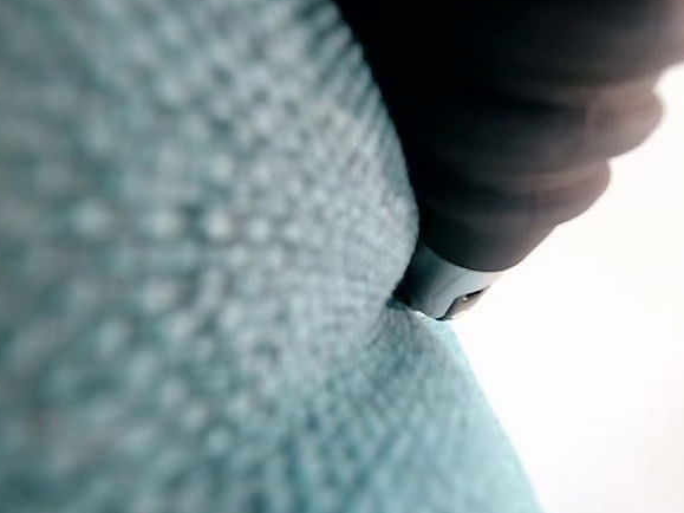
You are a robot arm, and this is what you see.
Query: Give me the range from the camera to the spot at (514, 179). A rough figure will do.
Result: 67 mm
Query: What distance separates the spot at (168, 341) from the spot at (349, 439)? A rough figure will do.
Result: 34 mm
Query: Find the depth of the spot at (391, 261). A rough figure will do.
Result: 79 mm
